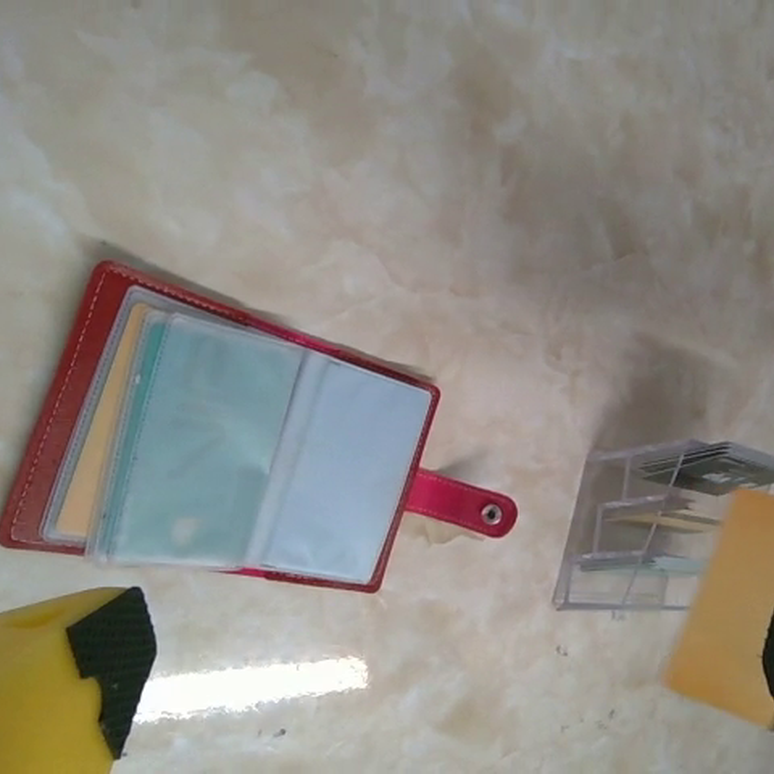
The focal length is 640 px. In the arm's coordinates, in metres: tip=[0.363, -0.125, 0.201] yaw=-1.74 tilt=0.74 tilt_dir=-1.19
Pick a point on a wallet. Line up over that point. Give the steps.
Wallet: at (208, 436)
Spot straight below the gripper: (164, 446)
Error right in the picture ≈ 0.016 m
Error up in the picture ≈ 0.003 m
Picture right, in the arm's axes = (cos(yaw), sin(yaw)) = (cos(-1.74), sin(-1.74)) = (-0.168, -0.986)
Picture up, in the arm's axes = (-sin(yaw), cos(yaw)) = (0.986, -0.168)
Move = error right × picture right + error up × picture up = 0.016 × (-0.168, -0.986) + 0.003 × (0.986, -0.168) = (0.000, -0.016) m
Goal = tip + move = (0.363, -0.125) + (0.000, -0.016) = (0.363, -0.141) m
Length of the move = √(0.000² + (-0.016)²) = 0.016 m
Lined up before moving (within 0.02 m)? 0.016 < 0.02, so yes
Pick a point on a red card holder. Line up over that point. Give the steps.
Red card holder: at (434, 495)
Spot straight below the gripper: (164, 446)
Error right in the picture ≈ 0.125 m
Error up in the picture ≈ -0.038 m
Picture right, in the arm's axes = (cos(yaw), sin(yaw)) = (cos(-1.74), sin(-1.74)) = (-0.168, -0.986)
Picture up, in the arm's axes = (-sin(yaw), cos(yaw)) = (0.986, -0.168)
Move = error right × picture right + error up × picture up = 0.125 × (-0.168, -0.986) + (-0.038) × (0.986, -0.168) = (-0.058, -0.117) m
Goal = tip + move = (0.363, -0.125) + (-0.058, -0.117) = (0.305, -0.242) m
Length of the move = √((-0.058)² + (-0.117)²) = 0.131 m
Lined up before moving (within 0.02 m)? 0.131 ≥ 0.02, so no
